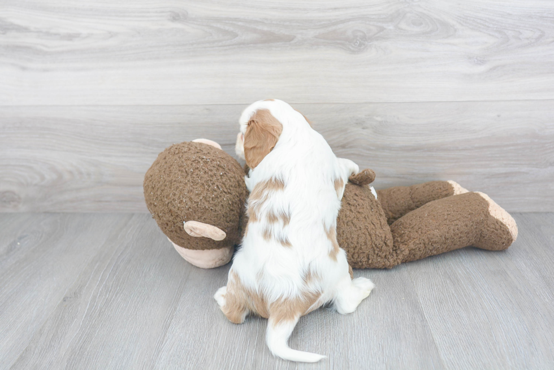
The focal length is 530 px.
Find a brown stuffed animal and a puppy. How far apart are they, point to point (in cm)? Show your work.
Brown stuffed animal: pixel (364, 218), depth ≈ 75.0 cm
Puppy: pixel (288, 228), depth ≈ 65.0 cm
Gap in the image plane ≈ 10.9 cm
Depth gap = 75.0 - 65.0 = 10.0 cm
Total distance = √(gap in the image plane² + depth gap²) = √(10.9² + 10.0²) = 14.8 cm
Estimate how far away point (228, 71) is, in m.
0.83
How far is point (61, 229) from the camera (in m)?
0.93
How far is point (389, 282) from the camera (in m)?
0.75
